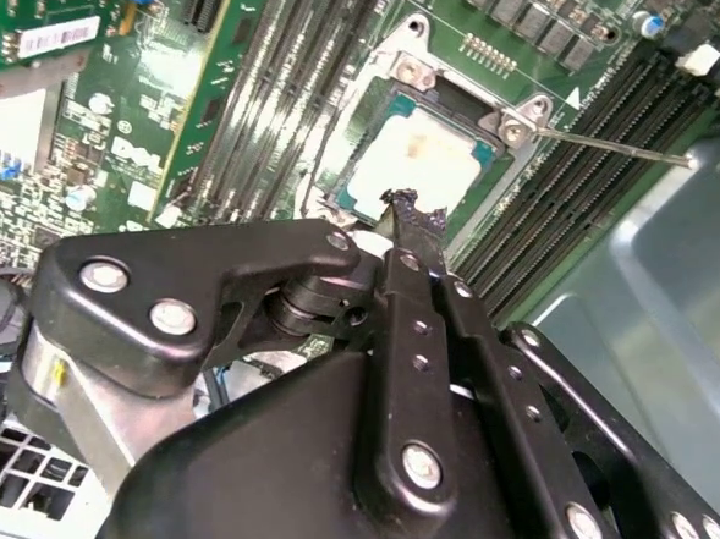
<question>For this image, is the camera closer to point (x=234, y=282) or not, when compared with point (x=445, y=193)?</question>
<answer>Yes.</answer>
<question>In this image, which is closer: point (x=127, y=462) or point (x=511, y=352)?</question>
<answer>Point (x=127, y=462), I think.</answer>
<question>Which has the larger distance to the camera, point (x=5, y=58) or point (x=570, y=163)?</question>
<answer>That's point (x=570, y=163).</answer>
